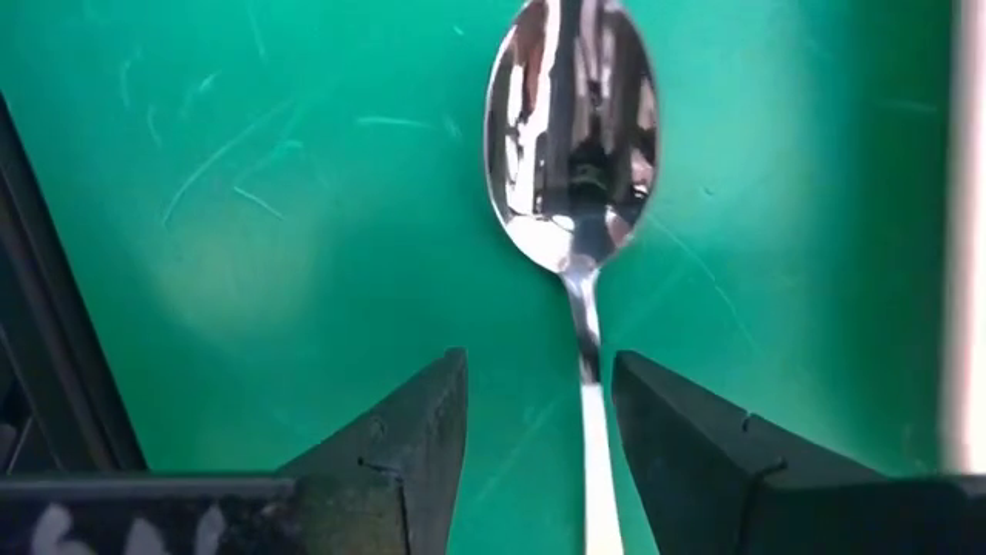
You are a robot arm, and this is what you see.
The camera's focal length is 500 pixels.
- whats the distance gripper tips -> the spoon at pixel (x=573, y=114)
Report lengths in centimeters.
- 5.3 cm
